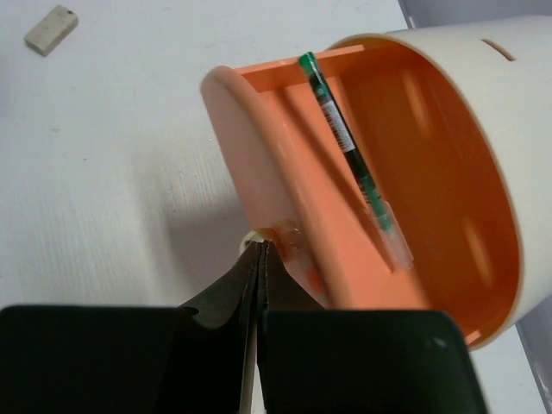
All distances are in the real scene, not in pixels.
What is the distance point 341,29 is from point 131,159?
0.340 m

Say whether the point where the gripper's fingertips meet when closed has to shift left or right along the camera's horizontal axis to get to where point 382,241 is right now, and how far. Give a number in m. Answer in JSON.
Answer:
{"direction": "right", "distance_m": 0.072}

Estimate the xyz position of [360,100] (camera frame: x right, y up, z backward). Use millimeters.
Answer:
(57, 75, -225)

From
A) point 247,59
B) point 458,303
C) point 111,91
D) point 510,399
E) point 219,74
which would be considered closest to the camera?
point 219,74

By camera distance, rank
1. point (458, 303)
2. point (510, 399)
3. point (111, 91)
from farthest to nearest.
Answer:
point (510, 399) → point (111, 91) → point (458, 303)

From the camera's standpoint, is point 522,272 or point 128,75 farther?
point 128,75

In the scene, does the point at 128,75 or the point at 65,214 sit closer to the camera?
the point at 65,214

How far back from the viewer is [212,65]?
0.398m

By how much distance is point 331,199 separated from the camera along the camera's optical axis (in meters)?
0.204

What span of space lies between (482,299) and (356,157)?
0.117m

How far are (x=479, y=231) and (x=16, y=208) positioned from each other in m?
0.380

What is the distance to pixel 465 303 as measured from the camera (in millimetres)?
207

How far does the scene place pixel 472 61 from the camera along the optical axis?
0.587 feet

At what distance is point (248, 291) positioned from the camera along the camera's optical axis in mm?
92

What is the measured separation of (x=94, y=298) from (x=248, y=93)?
26.6 cm

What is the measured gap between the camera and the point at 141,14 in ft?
1.252

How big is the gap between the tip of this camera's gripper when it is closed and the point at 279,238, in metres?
0.014

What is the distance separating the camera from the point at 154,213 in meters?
0.345

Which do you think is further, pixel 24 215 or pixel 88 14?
pixel 88 14

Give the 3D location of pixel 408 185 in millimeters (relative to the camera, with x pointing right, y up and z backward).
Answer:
(87, 17, -221)

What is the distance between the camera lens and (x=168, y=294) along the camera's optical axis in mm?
335

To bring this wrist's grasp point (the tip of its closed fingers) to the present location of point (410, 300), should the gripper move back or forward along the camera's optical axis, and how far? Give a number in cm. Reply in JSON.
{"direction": "forward", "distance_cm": 6.1}

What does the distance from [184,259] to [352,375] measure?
33.4cm

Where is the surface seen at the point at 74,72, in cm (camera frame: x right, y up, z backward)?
(-20.9, 14.4, -34.6)

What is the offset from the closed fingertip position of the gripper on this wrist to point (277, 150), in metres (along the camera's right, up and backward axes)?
(0.007, 0.041, 0.016)

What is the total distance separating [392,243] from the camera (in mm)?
205

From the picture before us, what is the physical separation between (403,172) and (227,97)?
0.415ft
